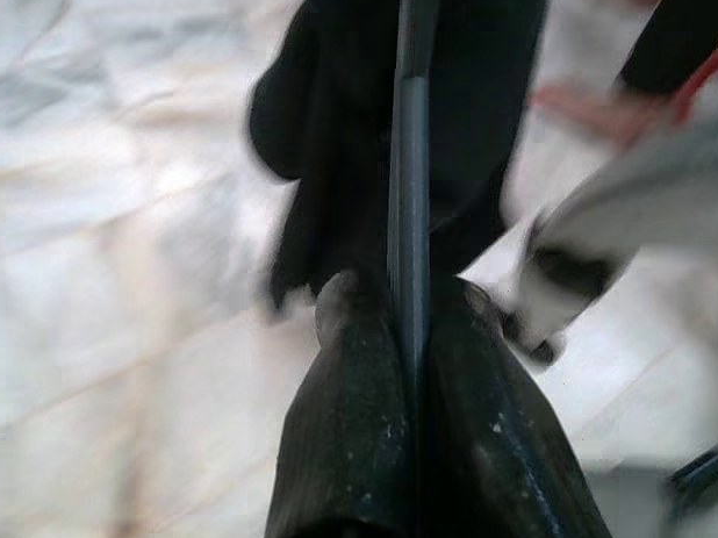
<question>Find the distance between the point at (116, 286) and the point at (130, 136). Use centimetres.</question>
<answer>about 28.8 centimetres</answer>
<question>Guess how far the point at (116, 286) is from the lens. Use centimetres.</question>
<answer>about 81.8 centimetres</answer>
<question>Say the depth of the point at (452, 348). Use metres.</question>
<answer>about 0.065 metres</answer>
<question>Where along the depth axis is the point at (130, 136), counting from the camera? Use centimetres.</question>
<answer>about 88.8 centimetres</answer>
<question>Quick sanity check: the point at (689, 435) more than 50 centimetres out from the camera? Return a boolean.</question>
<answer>true</answer>
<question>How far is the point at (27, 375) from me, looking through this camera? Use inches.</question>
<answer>about 30.6 inches</answer>
